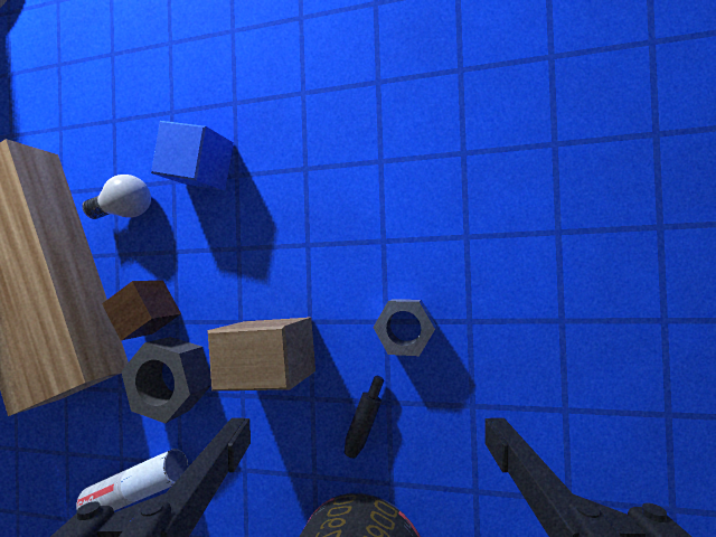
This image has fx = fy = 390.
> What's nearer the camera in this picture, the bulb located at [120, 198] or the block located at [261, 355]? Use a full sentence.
Of the bulb located at [120, 198] and the block located at [261, 355], the shallower in depth is the block.
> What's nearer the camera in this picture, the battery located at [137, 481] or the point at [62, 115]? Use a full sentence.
Of the battery located at [137, 481] and the point at [62, 115], the shallower in depth is the battery located at [137, 481].
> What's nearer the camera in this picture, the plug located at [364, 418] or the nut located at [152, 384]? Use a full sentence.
Of the plug located at [364, 418] and the nut located at [152, 384], the shallower in depth is the plug.
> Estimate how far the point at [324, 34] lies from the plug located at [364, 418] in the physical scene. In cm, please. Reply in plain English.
Straight-line distance, the plug located at [364, 418] to the point at [324, 34]: 20.2 cm.
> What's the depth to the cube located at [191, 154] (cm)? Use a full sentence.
The range from the camera to the cube located at [191, 154] is 19.8 cm.
